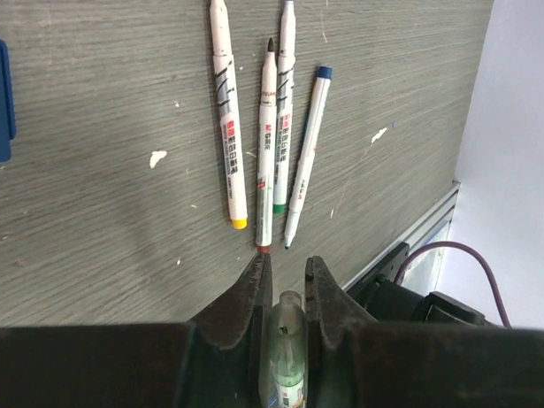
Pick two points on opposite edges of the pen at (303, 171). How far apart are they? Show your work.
Real span ≈ 13.0 cm
Opposite edges: (287, 248), (326, 66)
Span in the image = √((326 − 287)² + (248 − 66)²) = 186 px
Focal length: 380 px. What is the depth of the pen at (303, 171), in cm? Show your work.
Distance = focal length × real span / span in the image = 380 × 13.0 / 186 = 26.6 cm
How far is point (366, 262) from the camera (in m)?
0.44
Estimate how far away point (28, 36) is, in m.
0.13
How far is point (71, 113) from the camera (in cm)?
14.7
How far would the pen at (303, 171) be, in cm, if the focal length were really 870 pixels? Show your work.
Distance = focal length × real span / span in the image = 870 × 13.0 / 186 = 60.8 cm
